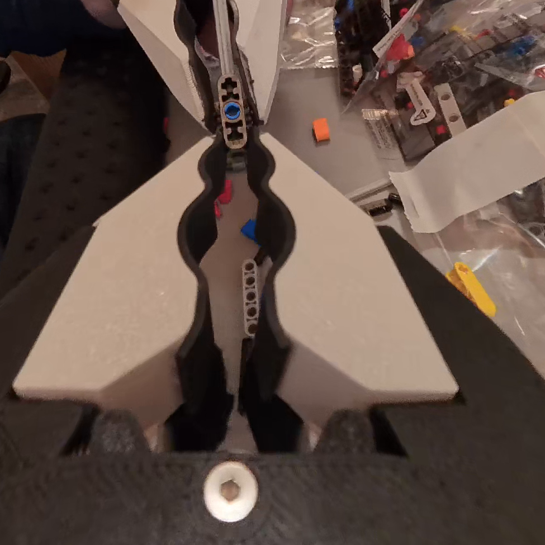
Check: the blue pin at pixel <232, 110> nearer than 21 centimetres to camera? Answer yes or no. Answer: Yes
How far are the light grey Lego beam at pixel <225, 44> and the blue pin at pixel <232, 110> from each other? Roughly is fine. Answer: 3 centimetres
What depth does the camera see point <279, 421> at? Roughly is fine. Answer: 20 centimetres
